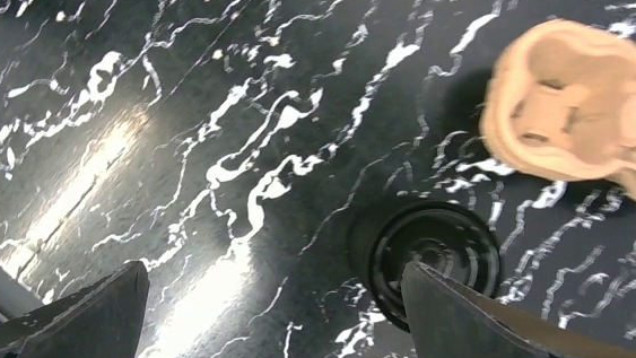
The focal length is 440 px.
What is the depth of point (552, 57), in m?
0.330
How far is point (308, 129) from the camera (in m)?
0.377
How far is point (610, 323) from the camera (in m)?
0.385
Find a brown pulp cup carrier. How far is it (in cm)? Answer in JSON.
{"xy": [559, 115], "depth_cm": 35.5}
